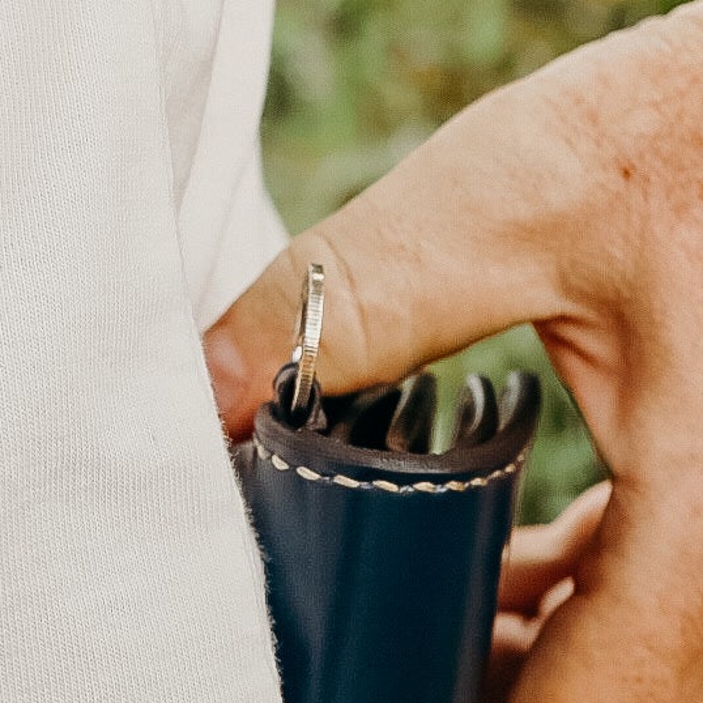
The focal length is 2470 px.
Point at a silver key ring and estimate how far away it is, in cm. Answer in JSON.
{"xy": [307, 343], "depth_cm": 35.2}
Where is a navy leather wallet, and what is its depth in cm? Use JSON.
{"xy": [375, 665], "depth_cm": 35.2}
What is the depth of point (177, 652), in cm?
31.6
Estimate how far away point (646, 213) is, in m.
0.381
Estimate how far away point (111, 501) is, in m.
0.312
